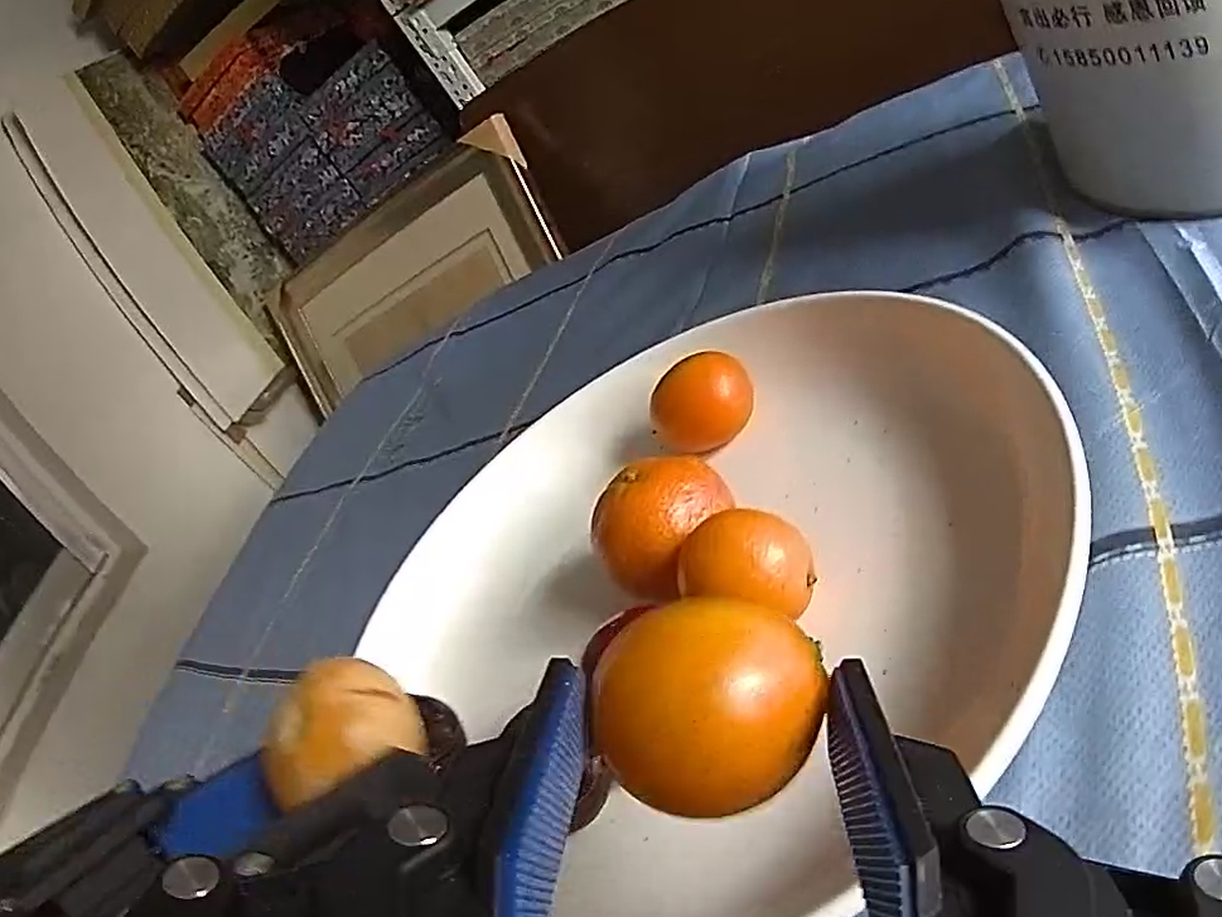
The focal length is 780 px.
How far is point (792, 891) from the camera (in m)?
0.15
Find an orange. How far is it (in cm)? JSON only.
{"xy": [711, 693], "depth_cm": 11.1}
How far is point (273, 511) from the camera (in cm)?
56.9
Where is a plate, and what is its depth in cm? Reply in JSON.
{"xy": [928, 464], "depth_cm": 23.6}
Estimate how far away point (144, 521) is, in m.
1.12
